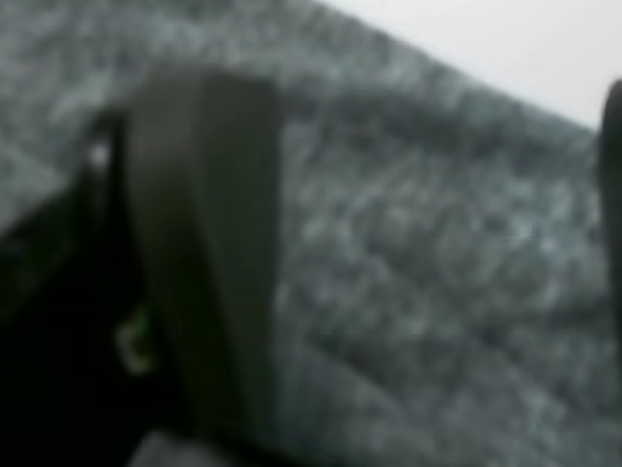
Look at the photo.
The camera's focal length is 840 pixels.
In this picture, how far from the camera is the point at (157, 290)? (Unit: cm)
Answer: 8.4 cm.
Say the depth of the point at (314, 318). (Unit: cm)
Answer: 12.4 cm.
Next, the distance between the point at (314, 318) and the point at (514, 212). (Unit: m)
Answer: 0.036 m.
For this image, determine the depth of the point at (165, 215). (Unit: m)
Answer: 0.082 m.
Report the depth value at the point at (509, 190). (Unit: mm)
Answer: 134 mm.
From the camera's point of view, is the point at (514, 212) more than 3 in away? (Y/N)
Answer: Y.
